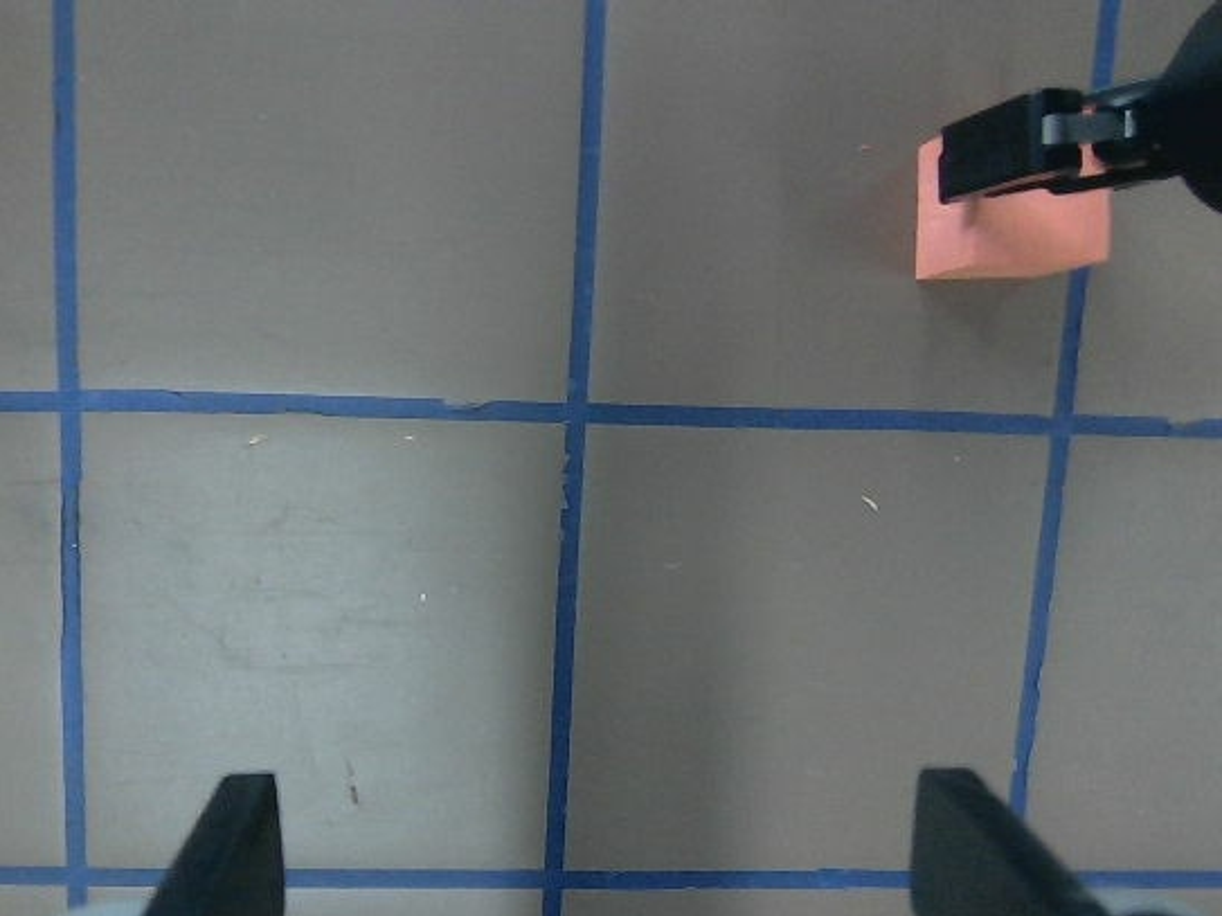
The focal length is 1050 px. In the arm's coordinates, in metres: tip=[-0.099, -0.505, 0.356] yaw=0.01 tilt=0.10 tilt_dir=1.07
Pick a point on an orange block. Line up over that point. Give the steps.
Orange block: at (1029, 235)
Where the gripper would land: (525, 530)
Error right in the picture ≈ 0.213 m
Error up in the picture ≈ 0.127 m
Picture right, in the arm's axes = (cos(yaw), sin(yaw)) = (cos(0.01), sin(0.01)) = (1.000, 0.010)
Picture up, in the arm's axes = (-sin(yaw), cos(yaw)) = (-0.010, 1.000)
Move = error right × picture right + error up × picture up = 0.213 × (1.000, 0.010) + 0.127 × (-0.010, 1.000) = (0.212, 0.129) m
Goal = tip + move = (-0.099, -0.505) + (0.212, 0.129) = (0.113, -0.376) m
Length of the move = √(0.212² + 0.129²) = 0.248 m
Lined up before the move (within 0.02 m)? 0.248 ≥ 0.02, so no
